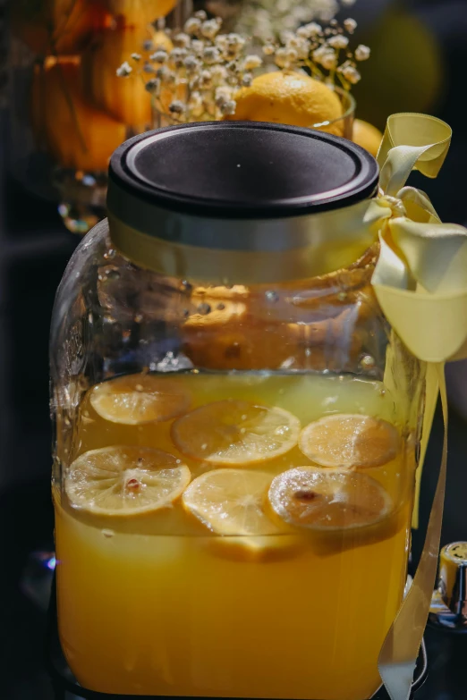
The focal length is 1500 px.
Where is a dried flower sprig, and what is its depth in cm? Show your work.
Pixel: (196, 70)
Opposite edges: (119, 75), (258, 55)
Apparent span = √((258 − 119)² + (75 − 55)²) = 140 px
Real span ≈ 8.6 cm
Distance from the camera = focal length × real span ÷ apparent span = 1500 × 8.6 ÷ 140 = 92.1 cm
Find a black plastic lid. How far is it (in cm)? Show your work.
Pixel: (241, 170)
Opposite edges: (112, 170), (377, 172)
Apparent span = √((377 − 112)² + (172 − 170)²) = 265 px
Real span ≈ 11.1 cm
Distance from the camera = focal length × real span ÷ apparent span = 1500 × 11.1 ÷ 265 = 62.8 cm
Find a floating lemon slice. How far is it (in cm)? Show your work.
Pixel: (235, 433)
Opposite edges: (172, 434), (299, 431)
Apparent span = √((299 − 172)² + (434 − 431)²) = 127 px
Real span ≈ 5.7 cm
Distance from the camera = focal length × real span ÷ apparent span = 1500 × 5.7 ÷ 127 = 67.3 cm
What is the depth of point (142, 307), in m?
0.662
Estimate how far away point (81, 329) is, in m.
0.687
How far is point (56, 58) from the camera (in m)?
0.977
